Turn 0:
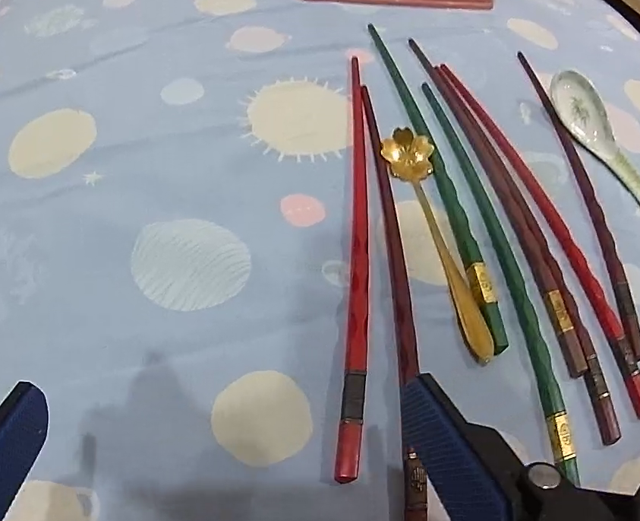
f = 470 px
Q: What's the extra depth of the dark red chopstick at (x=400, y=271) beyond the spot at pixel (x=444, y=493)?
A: 101 millimetres
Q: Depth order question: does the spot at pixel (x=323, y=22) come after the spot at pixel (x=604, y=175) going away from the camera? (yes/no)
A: yes
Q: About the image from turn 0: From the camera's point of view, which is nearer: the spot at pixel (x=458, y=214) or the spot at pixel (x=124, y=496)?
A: the spot at pixel (x=124, y=496)
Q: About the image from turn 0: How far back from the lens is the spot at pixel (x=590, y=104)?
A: 264 millimetres
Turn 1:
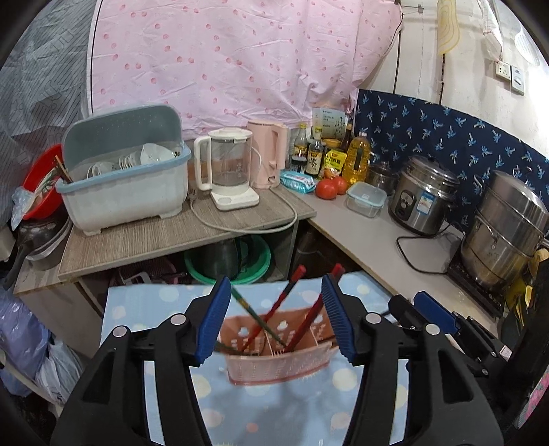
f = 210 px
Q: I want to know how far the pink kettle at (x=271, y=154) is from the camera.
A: 711 millimetres
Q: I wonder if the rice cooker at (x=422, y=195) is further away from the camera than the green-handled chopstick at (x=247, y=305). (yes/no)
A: yes
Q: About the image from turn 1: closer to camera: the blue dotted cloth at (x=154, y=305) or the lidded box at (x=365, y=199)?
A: the blue dotted cloth
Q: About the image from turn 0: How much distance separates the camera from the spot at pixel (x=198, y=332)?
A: 173 millimetres
